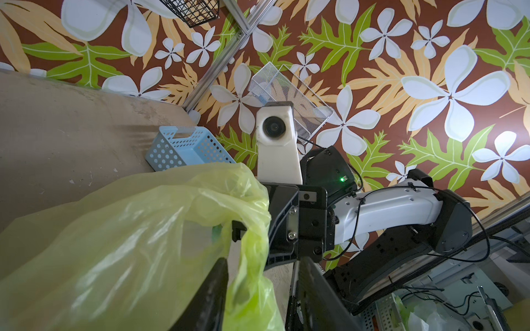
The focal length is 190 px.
The straight-line distance between the gripper tips and the light-blue basket at (172, 152) is 37.2 centimetres.
